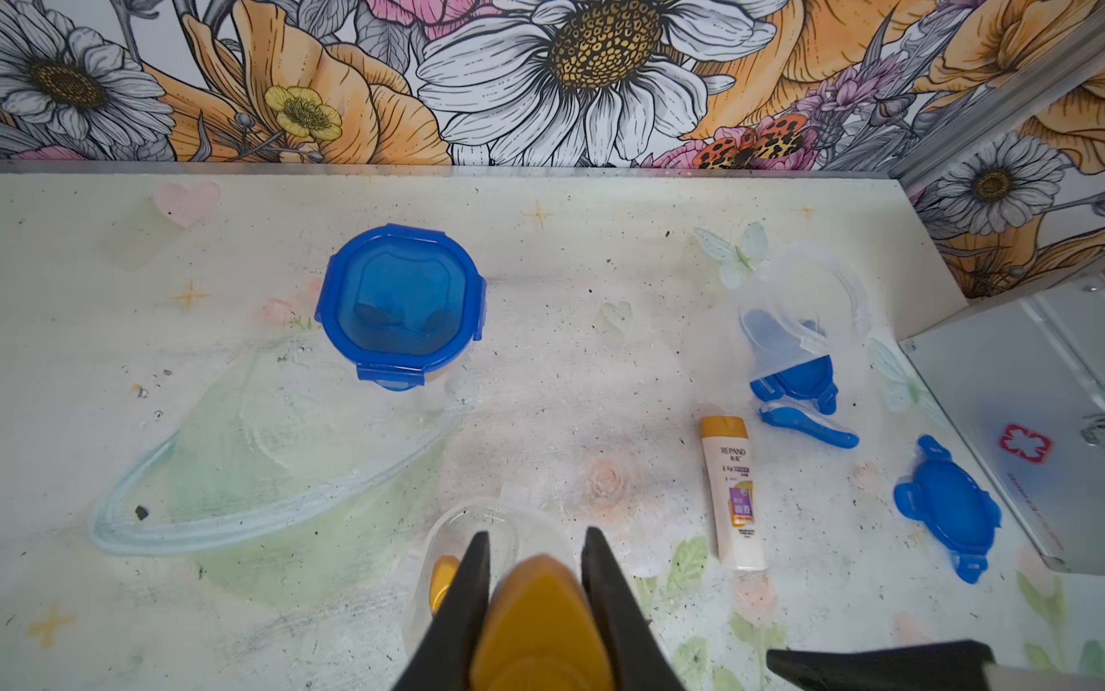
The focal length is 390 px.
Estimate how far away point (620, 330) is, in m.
0.402
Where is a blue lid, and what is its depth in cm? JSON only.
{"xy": [400, 300], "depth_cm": 21.2}
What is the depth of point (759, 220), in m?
0.502
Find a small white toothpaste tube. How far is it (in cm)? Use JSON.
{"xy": [723, 430], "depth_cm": 35.9}
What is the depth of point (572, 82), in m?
0.390
